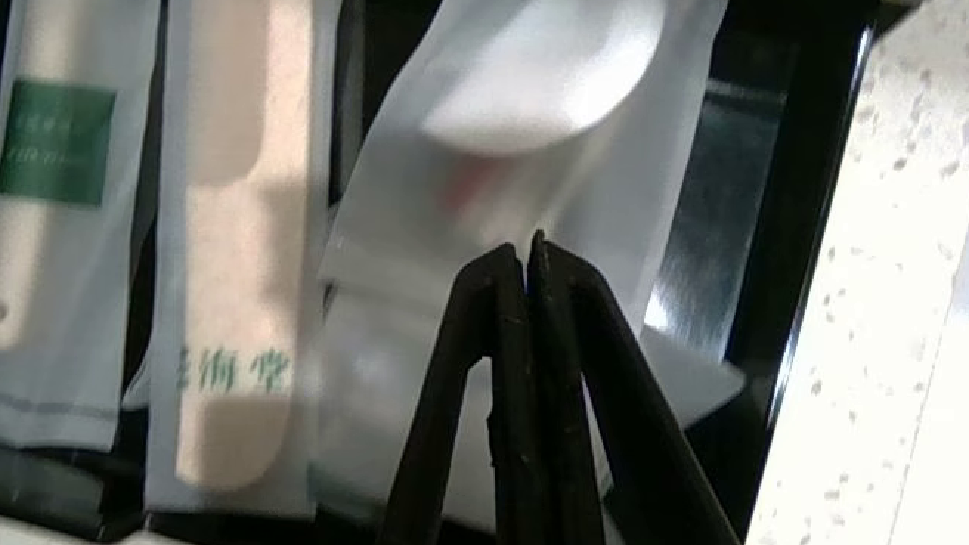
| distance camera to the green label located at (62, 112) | 22 centimetres. |
